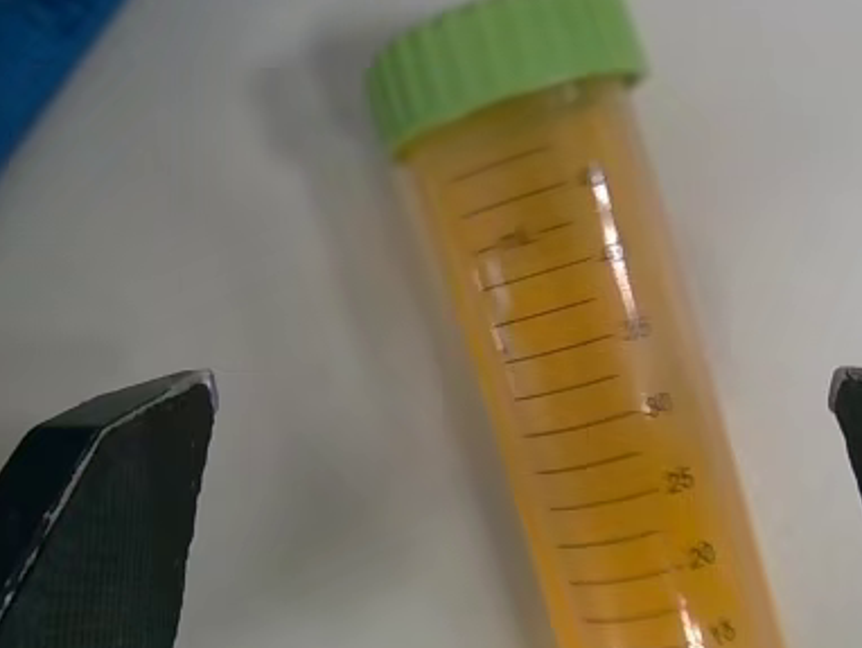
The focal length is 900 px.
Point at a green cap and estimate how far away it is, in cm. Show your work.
Position in the image: (524, 39)
Edge pixels: (370, 98), (629, 16)
Size in pixels = √((629 - 370)² + (98 - 16)²) = 272 px
Physical size ≈ 3.5 cm
Depth = focal length · physical size / size in pixels = 900 · 3.5 / 272 = 11.6 cm
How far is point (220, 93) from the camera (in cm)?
13.8
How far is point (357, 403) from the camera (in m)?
0.134
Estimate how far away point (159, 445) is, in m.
0.085
